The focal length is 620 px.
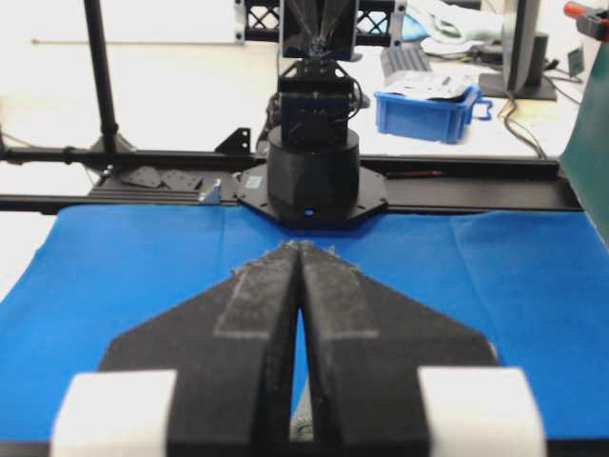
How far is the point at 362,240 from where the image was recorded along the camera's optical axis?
0.740 meters

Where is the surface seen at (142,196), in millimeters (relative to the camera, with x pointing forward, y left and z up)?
(833, 213, 55)

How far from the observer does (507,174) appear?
0.925 metres

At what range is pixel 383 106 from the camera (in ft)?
3.768

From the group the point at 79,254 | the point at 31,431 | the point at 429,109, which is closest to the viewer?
the point at 31,431

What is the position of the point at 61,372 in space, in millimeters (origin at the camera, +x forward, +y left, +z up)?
(533, 206, -117)

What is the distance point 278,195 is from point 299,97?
0.441ft

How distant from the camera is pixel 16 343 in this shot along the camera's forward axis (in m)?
0.565

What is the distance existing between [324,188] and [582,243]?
0.320 m

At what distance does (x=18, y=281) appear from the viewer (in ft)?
2.121

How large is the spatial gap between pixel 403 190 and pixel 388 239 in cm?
14.6

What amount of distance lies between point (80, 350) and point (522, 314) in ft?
1.403

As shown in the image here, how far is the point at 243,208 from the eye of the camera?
80.1 centimetres

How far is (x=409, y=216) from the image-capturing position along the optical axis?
79.4cm

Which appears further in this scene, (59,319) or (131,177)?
(131,177)

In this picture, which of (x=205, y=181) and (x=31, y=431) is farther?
(x=205, y=181)

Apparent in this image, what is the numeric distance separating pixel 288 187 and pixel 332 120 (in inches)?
3.89

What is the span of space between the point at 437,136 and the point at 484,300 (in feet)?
1.803

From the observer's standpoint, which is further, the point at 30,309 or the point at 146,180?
the point at 146,180

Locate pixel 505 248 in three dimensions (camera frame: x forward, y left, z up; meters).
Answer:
(0.732, -0.243, -0.014)

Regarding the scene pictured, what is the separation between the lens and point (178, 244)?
721 mm

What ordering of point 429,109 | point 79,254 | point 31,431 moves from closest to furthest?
point 31,431 < point 79,254 < point 429,109

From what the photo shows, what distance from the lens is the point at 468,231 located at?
76.6cm
